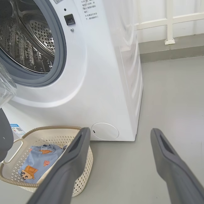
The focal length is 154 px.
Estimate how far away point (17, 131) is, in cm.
73.0
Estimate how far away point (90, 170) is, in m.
0.566
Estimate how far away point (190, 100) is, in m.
0.749
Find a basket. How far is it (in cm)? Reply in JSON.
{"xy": [54, 129], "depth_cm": 60.8}
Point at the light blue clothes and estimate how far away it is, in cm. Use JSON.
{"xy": [38, 163], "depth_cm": 53.2}
